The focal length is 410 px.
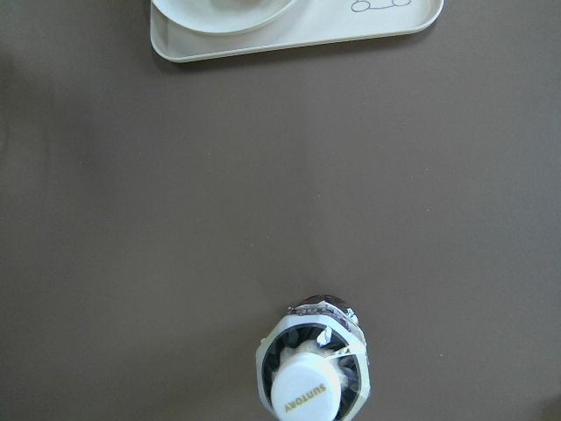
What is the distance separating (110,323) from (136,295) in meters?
0.038

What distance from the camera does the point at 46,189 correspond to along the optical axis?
17.55 inches

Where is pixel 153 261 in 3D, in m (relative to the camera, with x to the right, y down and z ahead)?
(-0.131, 0.054, 0.414)

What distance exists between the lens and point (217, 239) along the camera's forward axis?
0.407 metres

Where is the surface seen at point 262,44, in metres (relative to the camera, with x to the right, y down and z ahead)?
(-0.020, -0.174, 0.427)

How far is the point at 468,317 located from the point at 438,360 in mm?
47

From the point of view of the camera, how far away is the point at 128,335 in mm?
407

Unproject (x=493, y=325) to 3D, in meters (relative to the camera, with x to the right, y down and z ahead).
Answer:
(0.187, 0.103, 0.357)

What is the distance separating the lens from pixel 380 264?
0.379 metres

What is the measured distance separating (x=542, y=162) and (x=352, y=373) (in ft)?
0.954

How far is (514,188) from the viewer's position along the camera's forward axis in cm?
37.1

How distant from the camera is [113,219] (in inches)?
16.85

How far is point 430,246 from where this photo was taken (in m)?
0.375

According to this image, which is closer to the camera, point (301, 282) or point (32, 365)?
point (301, 282)

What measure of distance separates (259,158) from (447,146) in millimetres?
182

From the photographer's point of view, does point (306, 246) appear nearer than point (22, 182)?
Yes

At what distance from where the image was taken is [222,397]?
384mm

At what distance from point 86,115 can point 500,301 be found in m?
0.462

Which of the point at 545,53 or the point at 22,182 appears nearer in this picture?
the point at 545,53

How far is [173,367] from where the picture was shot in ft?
1.297

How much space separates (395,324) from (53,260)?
356 millimetres

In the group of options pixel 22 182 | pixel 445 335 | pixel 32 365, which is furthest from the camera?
pixel 22 182

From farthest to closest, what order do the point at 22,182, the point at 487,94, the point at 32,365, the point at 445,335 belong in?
the point at 22,182 > the point at 32,365 > the point at 487,94 > the point at 445,335
